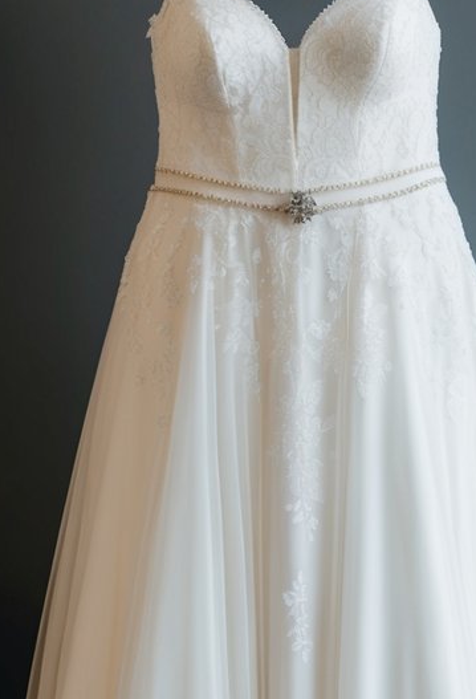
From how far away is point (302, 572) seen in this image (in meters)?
2.09

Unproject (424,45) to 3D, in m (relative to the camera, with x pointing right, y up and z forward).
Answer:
(0.29, 0.47, 2.25)

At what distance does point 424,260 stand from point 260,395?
327mm

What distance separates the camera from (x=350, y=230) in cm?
218

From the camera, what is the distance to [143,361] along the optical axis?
2228 millimetres

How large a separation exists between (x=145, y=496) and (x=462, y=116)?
0.98 metres

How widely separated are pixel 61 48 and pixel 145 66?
16 cm

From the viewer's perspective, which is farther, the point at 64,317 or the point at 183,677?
the point at 64,317

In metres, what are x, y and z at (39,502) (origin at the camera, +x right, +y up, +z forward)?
(-0.37, -0.29, 2.73)

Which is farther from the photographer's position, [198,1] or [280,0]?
[280,0]

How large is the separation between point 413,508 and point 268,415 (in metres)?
0.26

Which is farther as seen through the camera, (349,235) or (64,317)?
(64,317)

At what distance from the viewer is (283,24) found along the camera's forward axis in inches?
104

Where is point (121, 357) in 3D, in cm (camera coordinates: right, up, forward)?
(-18, -1, 227)

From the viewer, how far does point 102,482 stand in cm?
225

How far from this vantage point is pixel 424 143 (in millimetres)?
2278

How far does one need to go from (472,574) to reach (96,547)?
1.89 feet

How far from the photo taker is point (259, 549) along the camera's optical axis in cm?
216

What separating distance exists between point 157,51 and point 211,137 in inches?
7.6

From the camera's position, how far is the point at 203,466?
2.12 meters

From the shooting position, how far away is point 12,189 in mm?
2697
